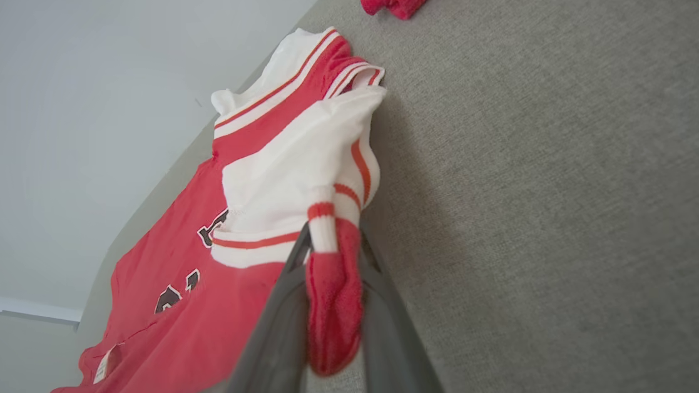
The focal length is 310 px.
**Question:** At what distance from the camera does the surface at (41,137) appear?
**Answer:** The camera is 0.553 m from the surface at (41,137).

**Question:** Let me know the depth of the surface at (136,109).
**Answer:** Its depth is about 0.559 m.

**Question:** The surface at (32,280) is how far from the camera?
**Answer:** Looks like 0.838 m.

